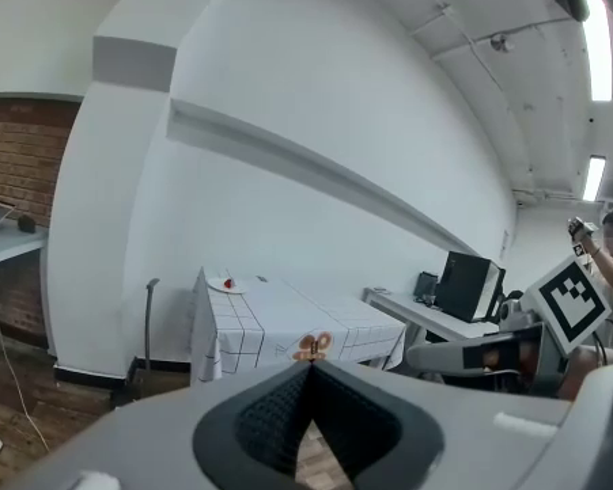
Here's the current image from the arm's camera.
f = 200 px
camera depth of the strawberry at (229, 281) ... 71 centimeters.
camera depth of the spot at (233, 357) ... 44 centimeters.
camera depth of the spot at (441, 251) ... 203 centimeters.
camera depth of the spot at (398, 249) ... 168 centimeters.
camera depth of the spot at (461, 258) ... 134 centimeters.
